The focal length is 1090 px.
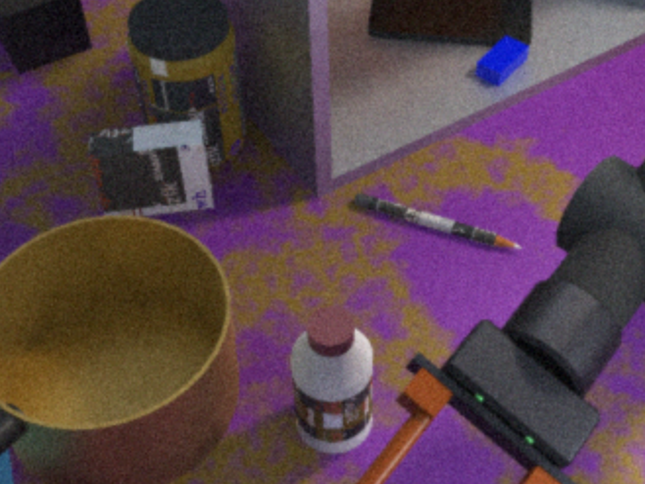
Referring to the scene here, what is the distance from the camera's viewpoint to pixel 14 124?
38.12 inches

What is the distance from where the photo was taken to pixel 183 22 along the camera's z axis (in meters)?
0.840

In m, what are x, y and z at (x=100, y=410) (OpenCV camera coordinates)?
(-0.155, 0.118, 0.775)

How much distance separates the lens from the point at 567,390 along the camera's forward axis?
587mm

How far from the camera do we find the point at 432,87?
0.964 metres

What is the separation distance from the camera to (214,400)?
0.721 meters

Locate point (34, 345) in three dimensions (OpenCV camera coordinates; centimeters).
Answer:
(-21.1, 7.6, 81.2)

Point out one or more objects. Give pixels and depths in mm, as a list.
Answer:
- bottle (332, 383): 690 mm
- box (151, 169): 855 mm

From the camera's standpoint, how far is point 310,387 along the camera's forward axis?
0.694 m

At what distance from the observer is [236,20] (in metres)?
0.890

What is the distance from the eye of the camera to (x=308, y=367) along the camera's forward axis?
2.271 feet
